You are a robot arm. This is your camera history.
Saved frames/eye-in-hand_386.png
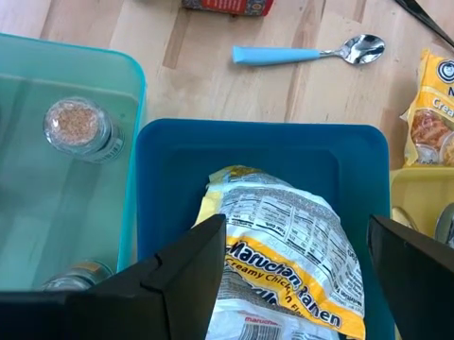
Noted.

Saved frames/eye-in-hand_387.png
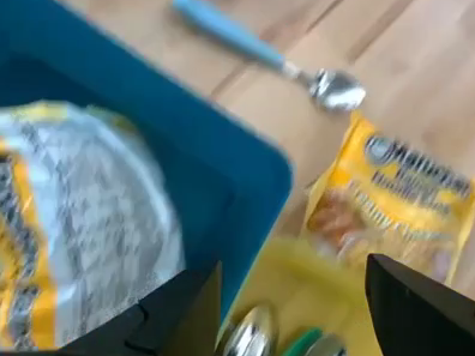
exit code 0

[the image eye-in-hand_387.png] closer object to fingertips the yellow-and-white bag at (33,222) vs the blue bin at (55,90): The yellow-and-white bag.
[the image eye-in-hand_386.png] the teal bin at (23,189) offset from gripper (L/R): 20 centimetres left.
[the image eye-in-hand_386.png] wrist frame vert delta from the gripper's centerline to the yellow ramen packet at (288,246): 5 centimetres down.
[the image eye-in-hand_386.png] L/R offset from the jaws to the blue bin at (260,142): 2 centimetres left.
